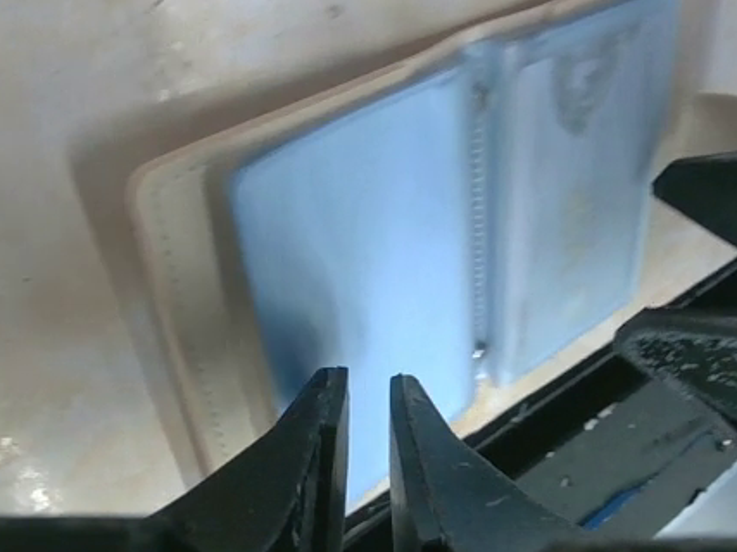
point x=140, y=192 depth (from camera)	12.7 centimeters
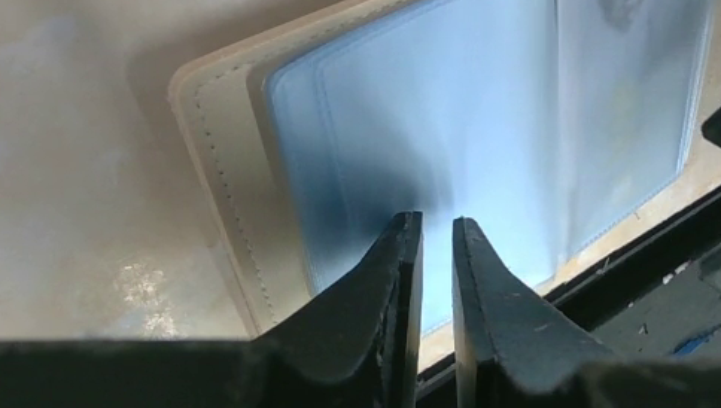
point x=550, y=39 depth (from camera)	14.7 centimeters
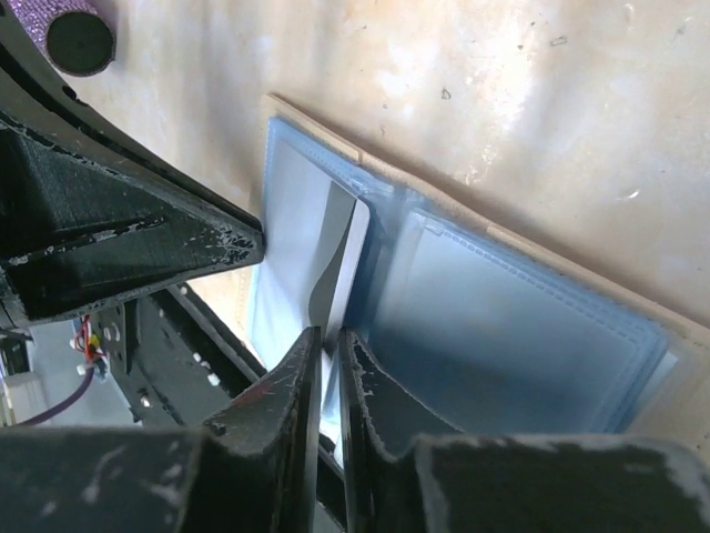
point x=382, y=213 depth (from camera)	13.4 centimeters
